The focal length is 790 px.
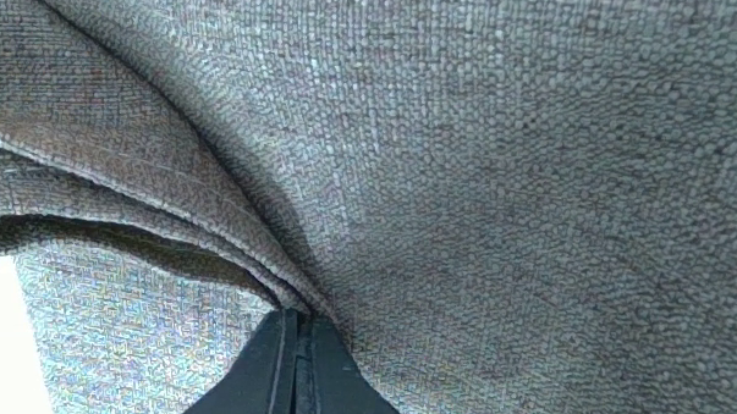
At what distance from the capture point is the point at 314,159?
12.8 centimetres

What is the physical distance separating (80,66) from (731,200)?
106 millimetres

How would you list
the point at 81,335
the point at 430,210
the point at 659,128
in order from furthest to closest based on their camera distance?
the point at 81,335 > the point at 430,210 > the point at 659,128

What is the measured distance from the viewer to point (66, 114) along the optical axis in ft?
0.447

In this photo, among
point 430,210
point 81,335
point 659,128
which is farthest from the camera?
point 81,335

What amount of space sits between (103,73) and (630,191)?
0.090 meters

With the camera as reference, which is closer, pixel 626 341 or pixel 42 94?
pixel 626 341

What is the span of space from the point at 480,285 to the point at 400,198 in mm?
19

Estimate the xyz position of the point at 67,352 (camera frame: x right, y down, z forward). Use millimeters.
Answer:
(-69, 33, 174)

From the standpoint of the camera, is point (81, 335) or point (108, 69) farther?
point (81, 335)

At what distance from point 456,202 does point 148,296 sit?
0.233 ft

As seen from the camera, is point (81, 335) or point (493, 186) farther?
point (81, 335)

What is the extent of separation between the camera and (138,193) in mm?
129

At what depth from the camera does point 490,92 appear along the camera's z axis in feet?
0.356

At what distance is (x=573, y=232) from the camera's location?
11.4cm

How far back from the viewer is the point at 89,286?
0.163 metres

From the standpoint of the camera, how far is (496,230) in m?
0.120

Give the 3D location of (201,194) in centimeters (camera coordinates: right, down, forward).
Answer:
(-2.9, -0.2, 13.3)

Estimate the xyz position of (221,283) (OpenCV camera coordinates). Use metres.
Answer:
(-0.027, 0.014, 0.142)

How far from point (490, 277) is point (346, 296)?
0.027 meters

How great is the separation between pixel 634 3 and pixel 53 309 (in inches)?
5.30

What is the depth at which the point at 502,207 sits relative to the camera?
11.7 centimetres

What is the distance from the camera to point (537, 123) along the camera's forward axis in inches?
4.26
